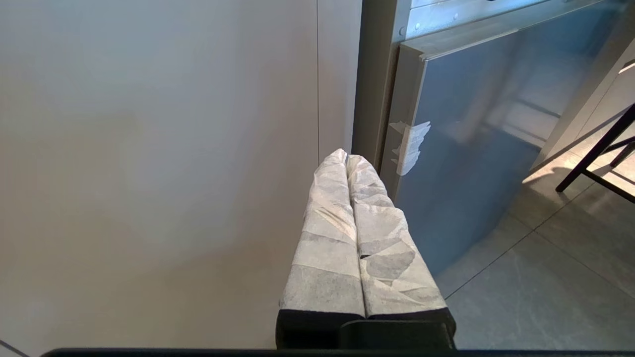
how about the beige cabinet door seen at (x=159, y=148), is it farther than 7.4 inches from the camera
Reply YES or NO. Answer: YES.
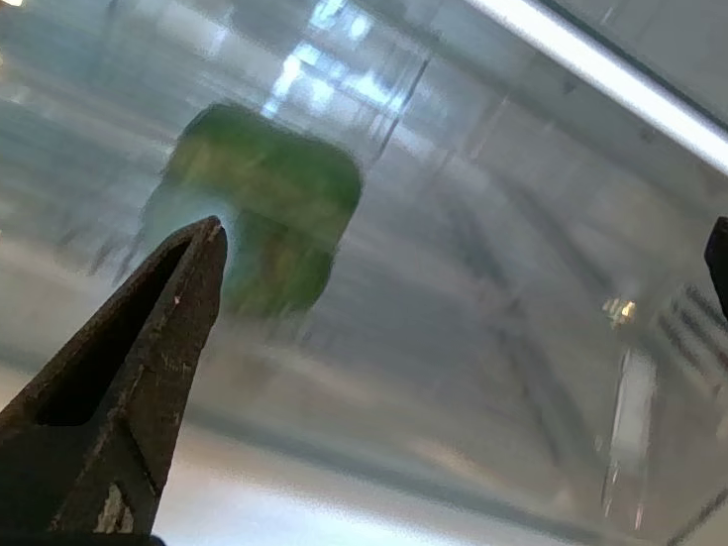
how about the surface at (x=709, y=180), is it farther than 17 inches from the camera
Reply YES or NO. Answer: NO.
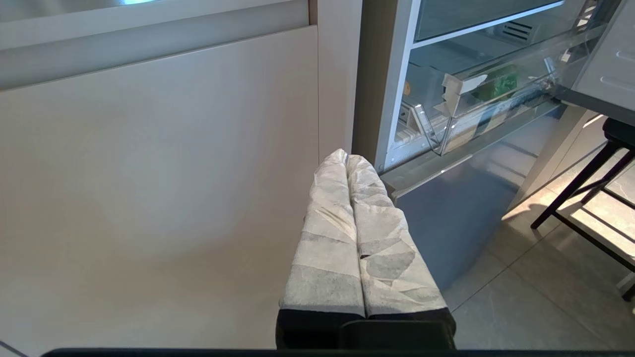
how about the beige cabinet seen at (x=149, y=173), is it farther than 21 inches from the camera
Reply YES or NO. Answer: NO.
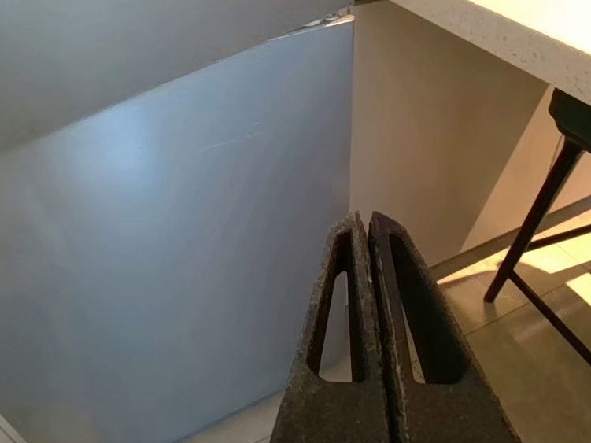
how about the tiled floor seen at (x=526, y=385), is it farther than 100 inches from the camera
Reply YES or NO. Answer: NO.
